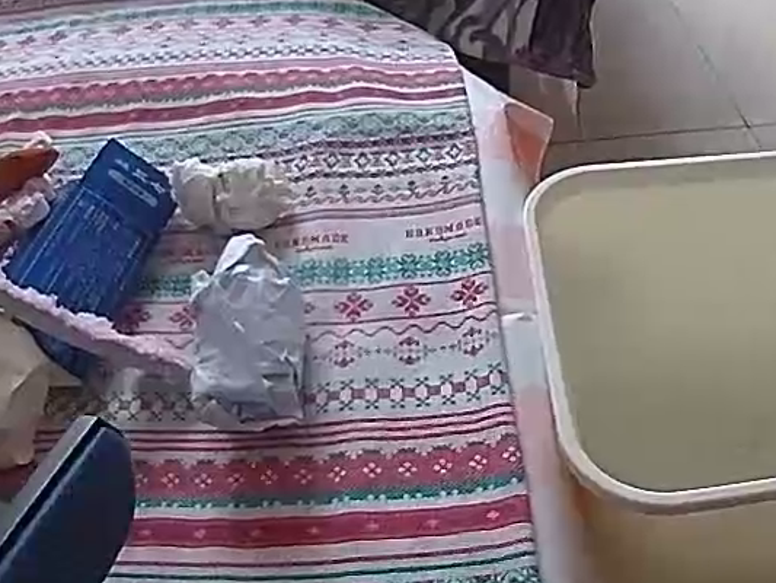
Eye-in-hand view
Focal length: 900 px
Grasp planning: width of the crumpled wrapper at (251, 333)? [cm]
Best guess: 5.0 cm.
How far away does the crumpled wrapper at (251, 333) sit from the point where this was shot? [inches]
It's roughly 14.3 in from the lens.
